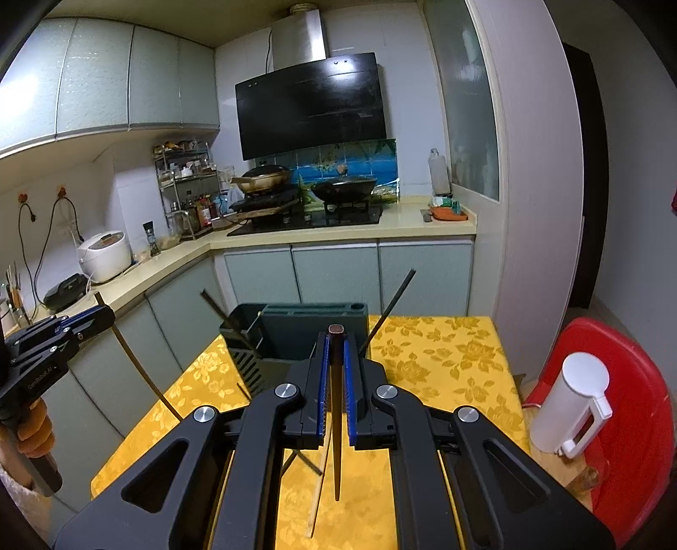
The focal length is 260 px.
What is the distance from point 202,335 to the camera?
1.110 meters

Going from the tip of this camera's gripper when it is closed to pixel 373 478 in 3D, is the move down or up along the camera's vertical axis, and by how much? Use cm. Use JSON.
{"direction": "down", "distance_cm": 22.2}

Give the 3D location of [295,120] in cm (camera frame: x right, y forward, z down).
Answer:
(-22.0, 122.4, -85.6)

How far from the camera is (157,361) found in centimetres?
81.3

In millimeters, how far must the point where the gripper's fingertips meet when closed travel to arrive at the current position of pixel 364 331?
222

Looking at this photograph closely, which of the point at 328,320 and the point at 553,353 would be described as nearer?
the point at 328,320

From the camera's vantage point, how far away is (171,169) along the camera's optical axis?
112.6 cm

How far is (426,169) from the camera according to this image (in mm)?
1320

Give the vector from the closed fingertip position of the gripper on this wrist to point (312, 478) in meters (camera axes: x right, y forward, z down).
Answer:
(-0.032, 0.139, 0.229)

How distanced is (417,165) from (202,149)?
1347 millimetres

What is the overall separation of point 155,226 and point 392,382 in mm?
1434

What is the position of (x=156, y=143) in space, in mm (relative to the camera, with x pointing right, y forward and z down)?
(-1031, 1083, -771)

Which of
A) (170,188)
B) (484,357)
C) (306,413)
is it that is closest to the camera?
(306,413)

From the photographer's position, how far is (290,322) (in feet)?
1.184

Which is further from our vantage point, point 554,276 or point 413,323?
point 554,276

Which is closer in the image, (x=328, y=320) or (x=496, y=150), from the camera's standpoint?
(x=328, y=320)

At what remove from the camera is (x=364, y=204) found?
49.00 inches

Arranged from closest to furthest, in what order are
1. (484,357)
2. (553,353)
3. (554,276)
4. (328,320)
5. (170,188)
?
1. (328,320)
2. (484,357)
3. (553,353)
4. (554,276)
5. (170,188)

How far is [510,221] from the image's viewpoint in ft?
1.955

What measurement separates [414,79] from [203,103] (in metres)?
1.288

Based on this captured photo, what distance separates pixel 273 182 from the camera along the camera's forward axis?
119.6cm

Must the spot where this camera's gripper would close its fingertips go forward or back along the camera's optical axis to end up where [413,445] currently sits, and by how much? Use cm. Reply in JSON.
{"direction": "back", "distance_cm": 7.8}

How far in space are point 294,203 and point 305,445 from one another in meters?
1.416

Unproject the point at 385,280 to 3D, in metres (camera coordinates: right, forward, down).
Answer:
(0.201, 1.052, 0.010)

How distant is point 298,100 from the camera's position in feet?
3.828

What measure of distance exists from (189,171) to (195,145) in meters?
0.217

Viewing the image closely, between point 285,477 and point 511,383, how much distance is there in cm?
39.0
